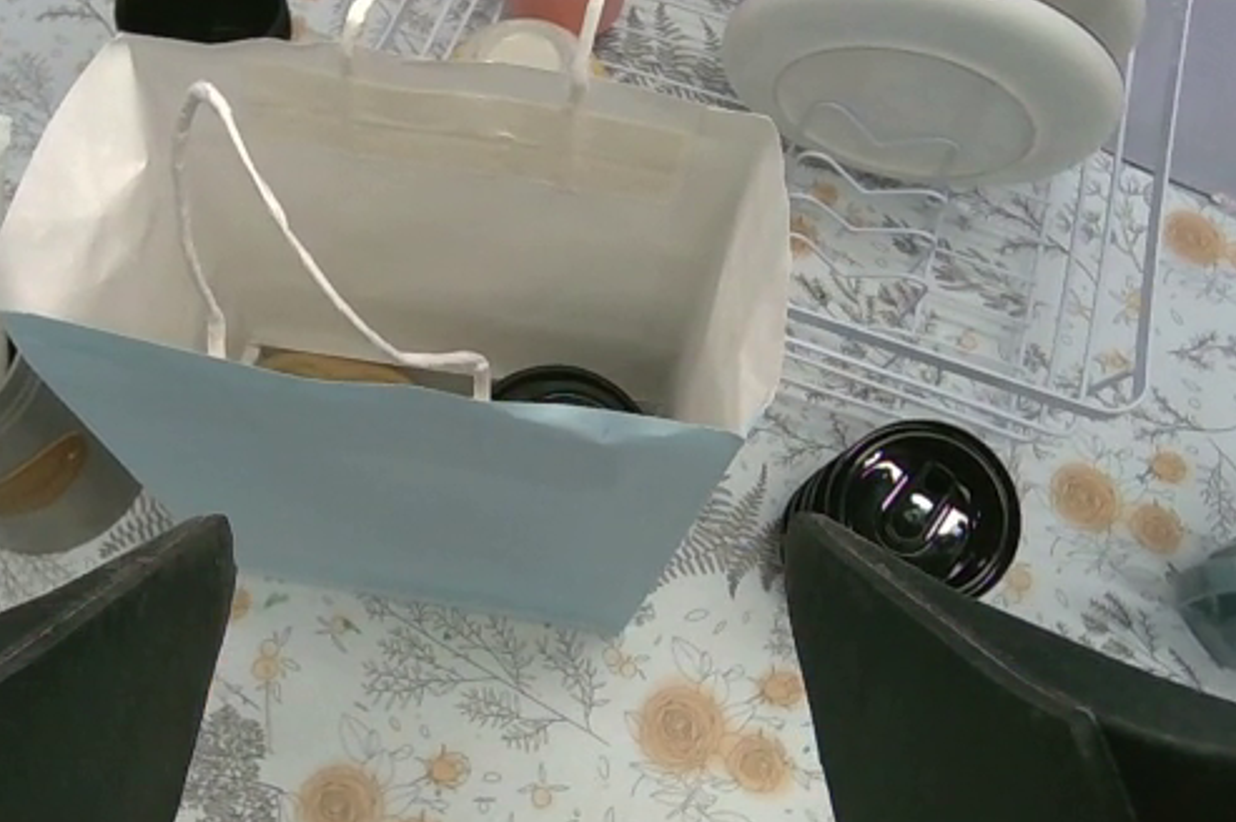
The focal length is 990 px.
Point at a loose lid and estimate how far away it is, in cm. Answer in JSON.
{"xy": [933, 504], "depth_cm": 46.6}
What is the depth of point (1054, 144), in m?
0.487
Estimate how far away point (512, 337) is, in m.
0.451
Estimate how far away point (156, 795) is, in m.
0.119
